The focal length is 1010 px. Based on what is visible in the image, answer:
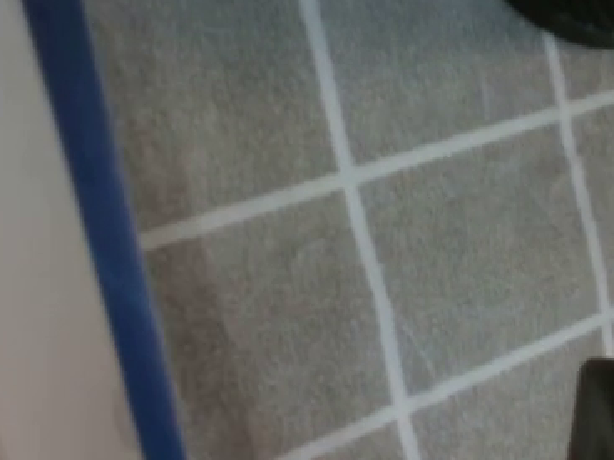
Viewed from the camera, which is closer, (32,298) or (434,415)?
(32,298)

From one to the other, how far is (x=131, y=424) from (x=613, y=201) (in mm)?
123

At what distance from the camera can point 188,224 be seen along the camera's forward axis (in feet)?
0.477

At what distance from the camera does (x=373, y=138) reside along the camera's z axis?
161 millimetres

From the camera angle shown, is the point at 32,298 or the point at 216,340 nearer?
the point at 32,298

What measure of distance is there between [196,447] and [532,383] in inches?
2.54

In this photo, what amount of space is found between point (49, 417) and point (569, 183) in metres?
0.122

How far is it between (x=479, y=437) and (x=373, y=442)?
0.85 inches

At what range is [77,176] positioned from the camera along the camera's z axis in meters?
0.089

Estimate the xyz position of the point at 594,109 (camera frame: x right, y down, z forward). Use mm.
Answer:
(53, -22, 186)

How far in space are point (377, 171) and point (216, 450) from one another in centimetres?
5.0

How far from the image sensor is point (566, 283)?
183mm

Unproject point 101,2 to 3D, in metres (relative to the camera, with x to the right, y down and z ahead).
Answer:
(-0.028, -0.031, 0.139)

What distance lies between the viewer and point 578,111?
0.604ft

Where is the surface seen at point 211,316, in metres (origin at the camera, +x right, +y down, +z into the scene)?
(-0.014, 0.013, 0.147)

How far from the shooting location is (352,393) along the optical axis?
16.0 cm

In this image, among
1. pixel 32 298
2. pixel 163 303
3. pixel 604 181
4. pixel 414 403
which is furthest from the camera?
pixel 604 181

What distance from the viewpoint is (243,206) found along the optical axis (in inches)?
5.90

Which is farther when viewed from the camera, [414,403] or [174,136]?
[414,403]

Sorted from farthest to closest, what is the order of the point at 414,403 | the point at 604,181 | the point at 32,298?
the point at 604,181, the point at 414,403, the point at 32,298

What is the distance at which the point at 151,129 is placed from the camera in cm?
14.2

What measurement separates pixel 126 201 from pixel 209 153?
0.179 feet

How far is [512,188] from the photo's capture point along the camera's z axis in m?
0.176
